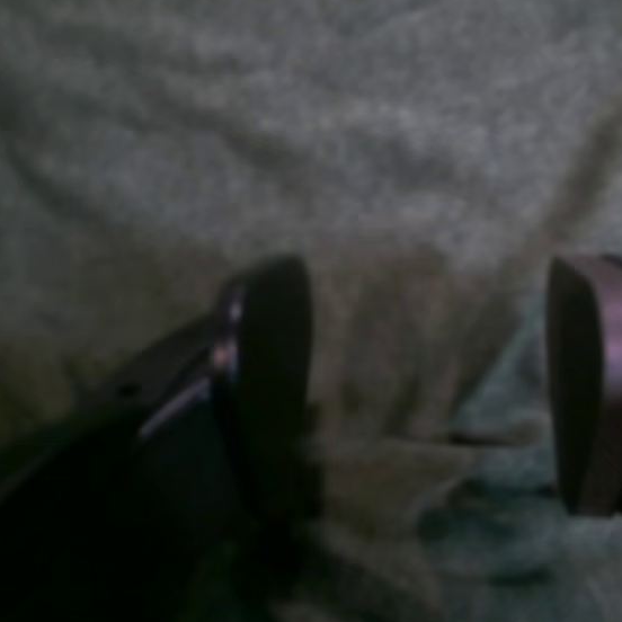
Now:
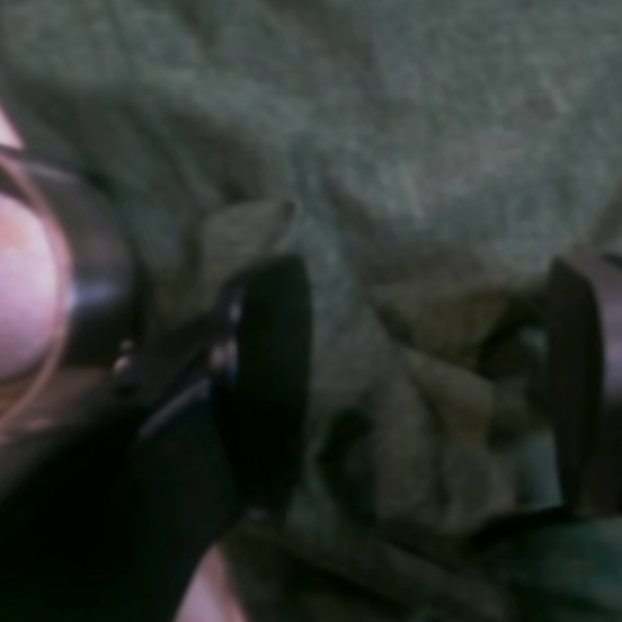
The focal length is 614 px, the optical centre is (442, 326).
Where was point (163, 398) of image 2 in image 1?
on the gripper
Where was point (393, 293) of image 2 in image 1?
hidden
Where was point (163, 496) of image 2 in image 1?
on the gripper
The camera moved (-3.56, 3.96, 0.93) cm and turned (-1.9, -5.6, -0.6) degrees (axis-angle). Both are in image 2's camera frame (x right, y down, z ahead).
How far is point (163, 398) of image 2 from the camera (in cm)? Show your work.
Same point in image 1: it moves with the camera, so can't triangulate
Depth by eye: about 7.5 cm
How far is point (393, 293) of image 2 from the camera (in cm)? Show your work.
Same point in image 1: hidden, so can't triangulate
Depth by eye: about 12.8 cm
